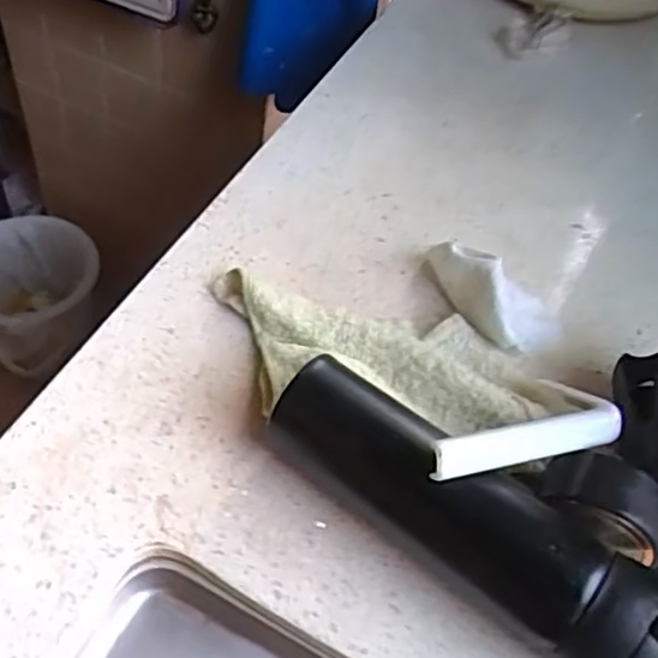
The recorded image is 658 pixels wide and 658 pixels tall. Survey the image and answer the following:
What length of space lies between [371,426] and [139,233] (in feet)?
3.300

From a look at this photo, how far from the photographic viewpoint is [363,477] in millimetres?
406

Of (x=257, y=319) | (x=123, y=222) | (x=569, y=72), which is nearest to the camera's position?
(x=257, y=319)

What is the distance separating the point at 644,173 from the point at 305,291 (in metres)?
0.329

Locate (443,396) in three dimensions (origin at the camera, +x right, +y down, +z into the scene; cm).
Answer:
(6.9, 4.1, 46.2)

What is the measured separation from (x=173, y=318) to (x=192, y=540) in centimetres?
15.7

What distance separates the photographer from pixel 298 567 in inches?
16.27

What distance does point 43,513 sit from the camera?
16.36 inches

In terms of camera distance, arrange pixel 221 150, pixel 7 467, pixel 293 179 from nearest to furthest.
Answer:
1. pixel 7 467
2. pixel 293 179
3. pixel 221 150

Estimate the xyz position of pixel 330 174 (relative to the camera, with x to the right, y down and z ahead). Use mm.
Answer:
(1, -127, 609)

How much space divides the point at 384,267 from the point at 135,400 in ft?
0.679

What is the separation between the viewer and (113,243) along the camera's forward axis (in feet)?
4.422

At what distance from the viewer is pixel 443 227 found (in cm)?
59.3

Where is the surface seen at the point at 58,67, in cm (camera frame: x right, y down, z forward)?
(-42.4, -40.8, 112.1)

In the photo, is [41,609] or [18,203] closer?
[41,609]

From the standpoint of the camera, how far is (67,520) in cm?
41.4

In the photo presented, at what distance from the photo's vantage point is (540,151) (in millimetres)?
663

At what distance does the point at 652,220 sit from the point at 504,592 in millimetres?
365

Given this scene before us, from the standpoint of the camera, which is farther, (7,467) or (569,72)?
(569,72)

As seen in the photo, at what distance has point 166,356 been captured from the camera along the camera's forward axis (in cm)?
48.7

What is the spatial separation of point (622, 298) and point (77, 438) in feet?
1.284

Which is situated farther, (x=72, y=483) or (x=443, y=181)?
(x=443, y=181)

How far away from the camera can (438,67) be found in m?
0.737
